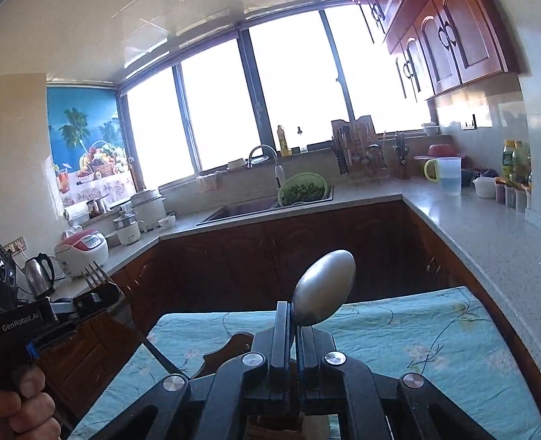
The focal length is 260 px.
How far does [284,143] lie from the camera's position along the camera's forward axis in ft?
5.636

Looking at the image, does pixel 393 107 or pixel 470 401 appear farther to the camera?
pixel 393 107

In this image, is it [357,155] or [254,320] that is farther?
[357,155]

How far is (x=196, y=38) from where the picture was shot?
5.698 feet

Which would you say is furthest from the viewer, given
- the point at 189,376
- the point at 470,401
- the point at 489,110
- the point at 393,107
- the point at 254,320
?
the point at 393,107

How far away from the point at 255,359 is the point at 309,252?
49.59 inches

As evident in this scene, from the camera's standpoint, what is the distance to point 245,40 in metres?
1.703

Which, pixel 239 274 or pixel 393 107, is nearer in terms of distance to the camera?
pixel 239 274

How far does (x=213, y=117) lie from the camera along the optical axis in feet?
6.497

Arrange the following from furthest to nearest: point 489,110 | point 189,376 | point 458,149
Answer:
point 458,149 > point 489,110 > point 189,376

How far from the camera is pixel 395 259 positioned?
3.932ft

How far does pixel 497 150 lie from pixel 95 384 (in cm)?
223.0

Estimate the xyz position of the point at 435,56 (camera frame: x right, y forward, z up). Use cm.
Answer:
(72.2, 79.9, 77.5)

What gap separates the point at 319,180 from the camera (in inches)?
59.24

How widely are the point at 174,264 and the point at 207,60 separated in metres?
1.675

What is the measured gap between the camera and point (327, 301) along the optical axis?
3.81 inches

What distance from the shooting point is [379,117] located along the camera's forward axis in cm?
165.5

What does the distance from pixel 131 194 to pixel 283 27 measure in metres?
1.975

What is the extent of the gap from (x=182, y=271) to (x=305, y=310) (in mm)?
1588

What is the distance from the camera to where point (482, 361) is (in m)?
0.243

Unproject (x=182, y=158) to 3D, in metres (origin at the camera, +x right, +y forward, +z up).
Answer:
(-0.780, 2.130, 0.556)

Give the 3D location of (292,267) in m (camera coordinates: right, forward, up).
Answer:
(0.120, 1.360, -0.258)

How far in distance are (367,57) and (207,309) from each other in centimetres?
215.7
